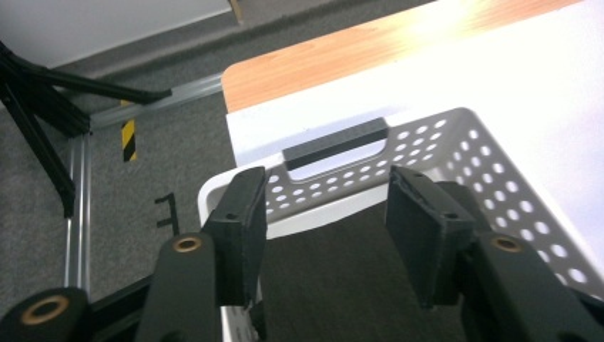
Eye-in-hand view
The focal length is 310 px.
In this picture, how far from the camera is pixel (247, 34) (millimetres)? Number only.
1351
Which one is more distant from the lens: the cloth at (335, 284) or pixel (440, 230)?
cloth at (335, 284)
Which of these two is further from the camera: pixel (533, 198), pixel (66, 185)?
pixel (66, 185)
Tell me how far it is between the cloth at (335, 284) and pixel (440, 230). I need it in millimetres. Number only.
142
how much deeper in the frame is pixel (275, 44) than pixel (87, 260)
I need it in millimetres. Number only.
300
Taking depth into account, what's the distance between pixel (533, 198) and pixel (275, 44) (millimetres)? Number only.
1266
